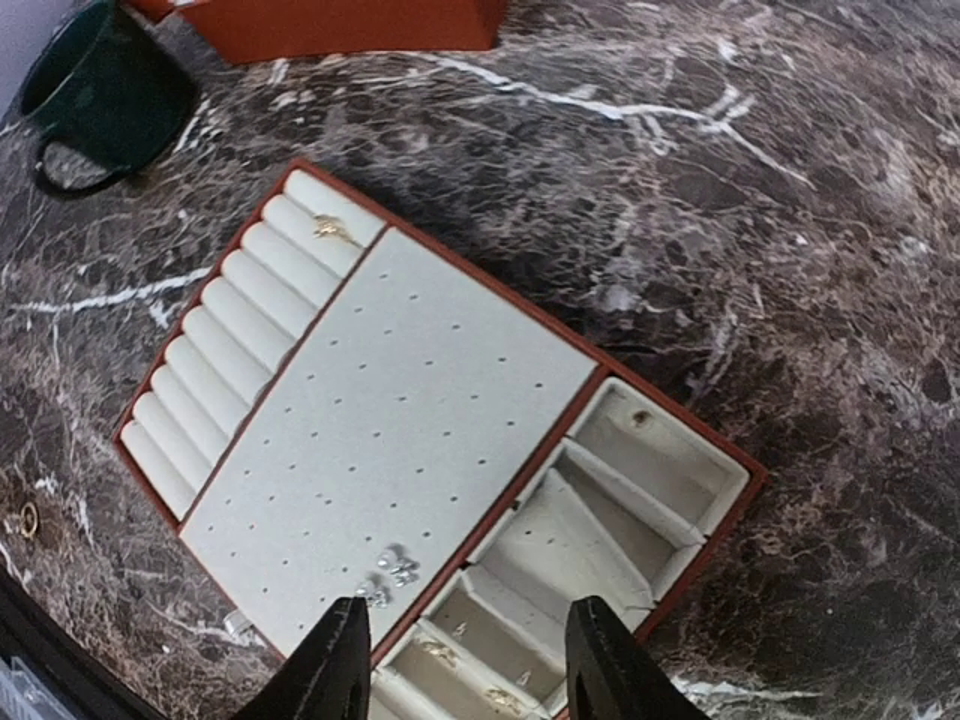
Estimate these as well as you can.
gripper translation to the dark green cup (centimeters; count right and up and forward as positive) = (-19, 13, 18)
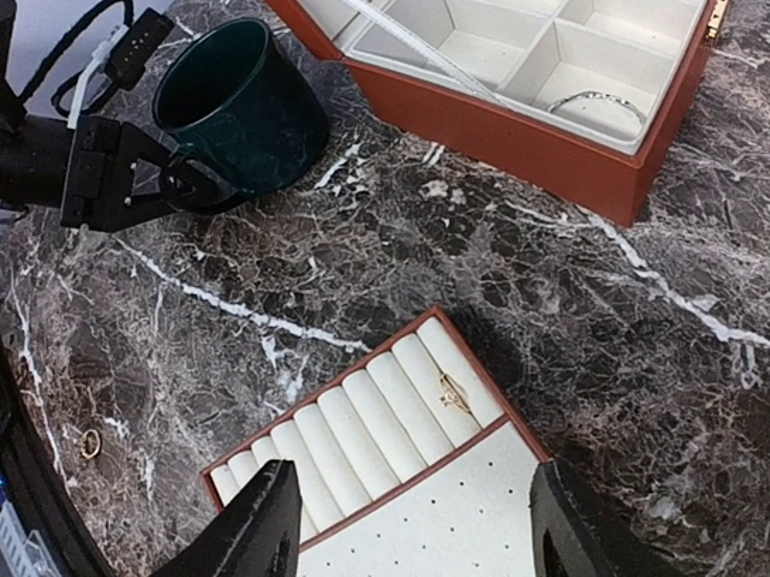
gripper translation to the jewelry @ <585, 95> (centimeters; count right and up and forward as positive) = (10, 5, 21)
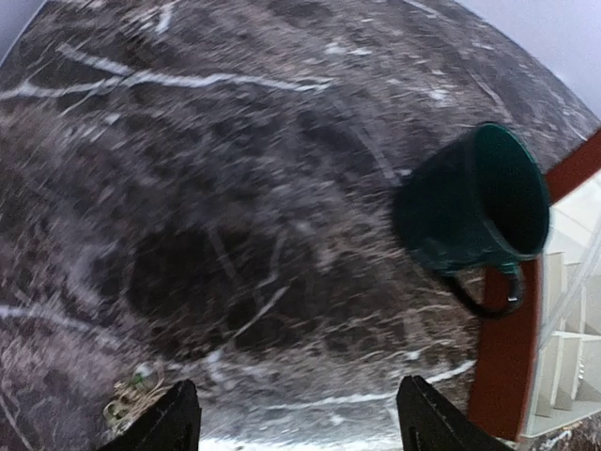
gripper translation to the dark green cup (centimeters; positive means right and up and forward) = (9, 3, 8)
